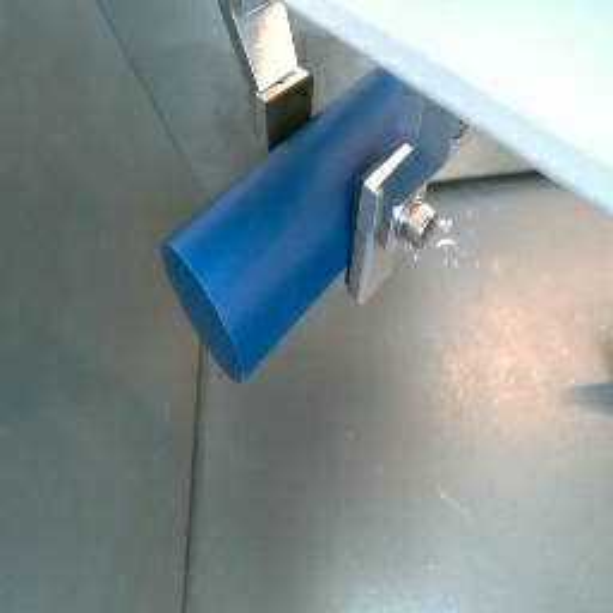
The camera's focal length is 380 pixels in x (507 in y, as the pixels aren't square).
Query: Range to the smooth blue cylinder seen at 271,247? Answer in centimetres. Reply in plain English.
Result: 12.1 cm.
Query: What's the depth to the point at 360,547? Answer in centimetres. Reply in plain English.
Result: It's 18.4 cm away.
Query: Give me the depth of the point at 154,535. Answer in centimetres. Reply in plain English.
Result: Roughly 16.9 cm.
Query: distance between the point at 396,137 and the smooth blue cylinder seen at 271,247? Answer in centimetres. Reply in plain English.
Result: About 6.5 cm, straight-line.
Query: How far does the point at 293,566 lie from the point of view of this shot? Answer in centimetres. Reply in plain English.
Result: Somewhere near 18.0 cm.
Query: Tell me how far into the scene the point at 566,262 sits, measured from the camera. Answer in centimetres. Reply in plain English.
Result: It's about 26.5 cm away.
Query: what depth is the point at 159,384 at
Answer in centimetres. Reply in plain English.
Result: Roughly 19.7 cm from the viewpoint.
